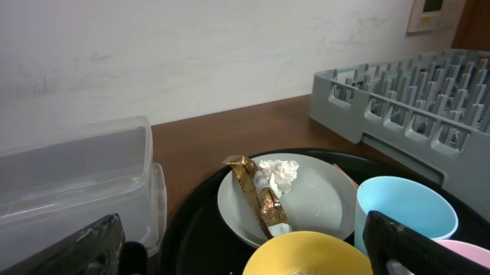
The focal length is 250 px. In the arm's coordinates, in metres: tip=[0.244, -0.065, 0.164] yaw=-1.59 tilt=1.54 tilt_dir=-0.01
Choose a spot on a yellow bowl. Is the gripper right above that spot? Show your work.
Yellow bowl: pixel (303, 252)
Where the gripper would land: below the picture
Offset right in the picture: about 0.047 m
Offset up in the picture: about 0.086 m
Picture right, in the arm's axes = (cos(yaw), sin(yaw)) = (cos(-1.59), sin(-1.59)) = (-0.019, -1.000)
Picture up, in the arm's axes = (-sin(yaw), cos(yaw)) = (1.000, -0.019)
Move = offset right * picture right + offset up * picture up = 0.047 * (-0.019, -1.000) + 0.086 * (1.000, -0.019) = (0.085, -0.049) m
Target = tip + move = (0.244, -0.065) + (0.085, -0.049) = (0.329, -0.114) m
Length of the move = sqrt(0.085^2 + (-0.049)^2) = 0.098 m
Lined up (within 0.02 m)? 0.098 >= 0.02, so no
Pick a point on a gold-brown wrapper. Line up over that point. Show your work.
Gold-brown wrapper: pixel (264, 202)
Where the gripper would land: below the picture
Offset right in the picture: about 0.015 m
Offset up in the picture: about 0.162 m
Picture right, in the arm's axes = (cos(yaw), sin(yaw)) = (cos(-1.59), sin(-1.59)) = (-0.019, -1.000)
Picture up, in the arm's axes = (-sin(yaw), cos(yaw)) = (1.000, -0.019)
Move = offset right * picture right + offset up * picture up = 0.015 * (-0.019, -1.000) + 0.162 * (1.000, -0.019) = (0.162, -0.018) m
Target = tip + move = (0.244, -0.065) + (0.162, -0.018) = (0.406, -0.083) m
Length of the move = sqrt(0.162^2 + (-0.018)^2) = 0.163 m
Lined up to begin with (within 0.02 m)? 0.163 >= 0.02, so no
